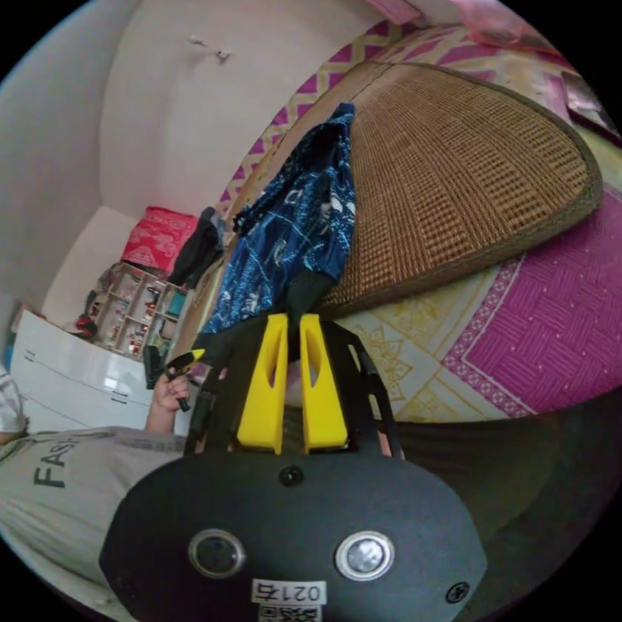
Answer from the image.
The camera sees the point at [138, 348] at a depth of 7 ft.
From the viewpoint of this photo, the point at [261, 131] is 5 ft away.
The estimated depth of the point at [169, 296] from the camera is 8 ft.
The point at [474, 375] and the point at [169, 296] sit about 11 ft from each other.
